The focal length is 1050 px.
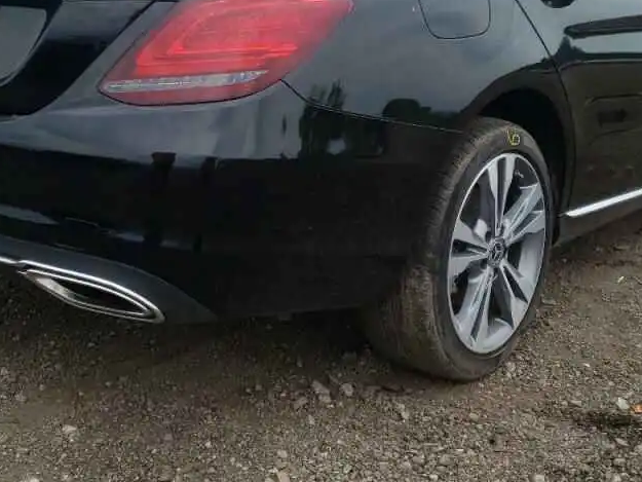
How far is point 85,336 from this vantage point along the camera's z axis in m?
2.96

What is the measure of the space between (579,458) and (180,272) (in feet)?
3.53

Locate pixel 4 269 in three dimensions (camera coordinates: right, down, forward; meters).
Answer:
(-0.68, 0.06, 2.25)

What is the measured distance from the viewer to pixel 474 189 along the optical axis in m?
2.70

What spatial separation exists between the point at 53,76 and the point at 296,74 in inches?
19.9

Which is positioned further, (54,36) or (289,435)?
(289,435)

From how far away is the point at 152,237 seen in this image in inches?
83.6

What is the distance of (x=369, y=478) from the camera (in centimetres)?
242

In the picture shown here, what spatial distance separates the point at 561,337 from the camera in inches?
125

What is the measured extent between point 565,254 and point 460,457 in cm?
159

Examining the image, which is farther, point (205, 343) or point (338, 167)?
point (205, 343)

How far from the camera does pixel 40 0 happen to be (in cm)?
217

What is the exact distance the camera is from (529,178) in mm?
2884

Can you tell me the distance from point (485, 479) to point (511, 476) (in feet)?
0.20

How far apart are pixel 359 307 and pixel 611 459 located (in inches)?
27.2

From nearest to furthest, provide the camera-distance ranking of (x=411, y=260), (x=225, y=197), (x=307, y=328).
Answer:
(x=225, y=197)
(x=411, y=260)
(x=307, y=328)

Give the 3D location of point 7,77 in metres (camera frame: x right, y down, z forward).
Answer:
(-0.67, -0.35, 2.21)

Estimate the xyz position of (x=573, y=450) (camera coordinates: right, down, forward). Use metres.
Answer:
(0.60, 0.50, 2.57)

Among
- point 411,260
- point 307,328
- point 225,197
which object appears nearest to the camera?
point 225,197

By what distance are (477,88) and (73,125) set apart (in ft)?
3.26

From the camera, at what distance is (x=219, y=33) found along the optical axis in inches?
82.8

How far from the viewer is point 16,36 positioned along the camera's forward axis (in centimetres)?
220

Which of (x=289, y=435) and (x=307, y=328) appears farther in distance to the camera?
(x=307, y=328)
